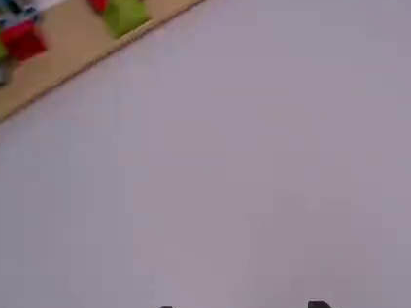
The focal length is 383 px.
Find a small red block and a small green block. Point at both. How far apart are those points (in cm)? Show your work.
Small red block: pixel (23, 41), depth ≈ 37.7 cm
Small green block: pixel (125, 12), depth ≈ 37.4 cm
Difference in the image plane ≈ 10.7 cm
Depth difference = 37.7 - 37.4 = 0.3 cm
Distance = √(difference in the image plane² + depth difference²) = √(10.7² + 0.3²) = 10.7 cm
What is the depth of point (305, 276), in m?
0.313
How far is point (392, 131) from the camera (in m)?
0.347
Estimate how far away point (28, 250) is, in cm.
33.5
